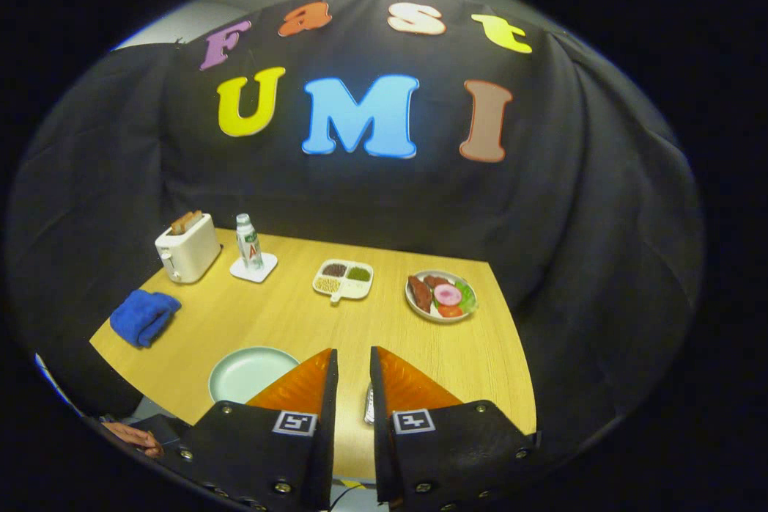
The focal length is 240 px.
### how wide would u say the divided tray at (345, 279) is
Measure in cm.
~16.2 cm

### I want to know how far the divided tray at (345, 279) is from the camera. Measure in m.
~0.681 m

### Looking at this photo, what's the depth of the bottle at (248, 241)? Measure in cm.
~64.8 cm

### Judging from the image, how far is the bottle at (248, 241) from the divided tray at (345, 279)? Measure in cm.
~30.7 cm

